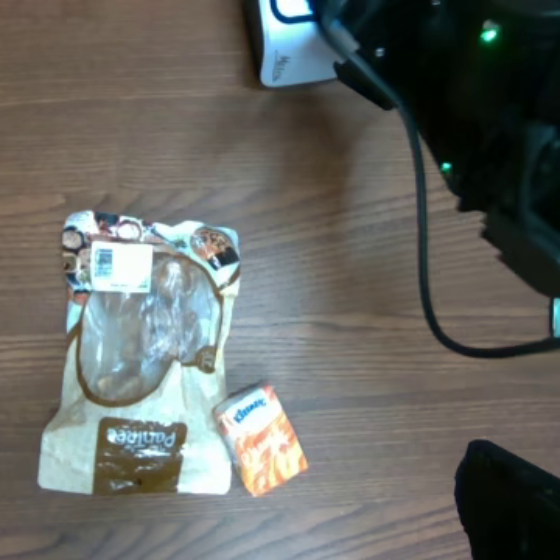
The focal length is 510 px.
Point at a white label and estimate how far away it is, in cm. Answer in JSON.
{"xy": [120, 259], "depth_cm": 41.0}
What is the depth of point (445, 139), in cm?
27.9
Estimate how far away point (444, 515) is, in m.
0.434
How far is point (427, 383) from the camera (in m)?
0.449
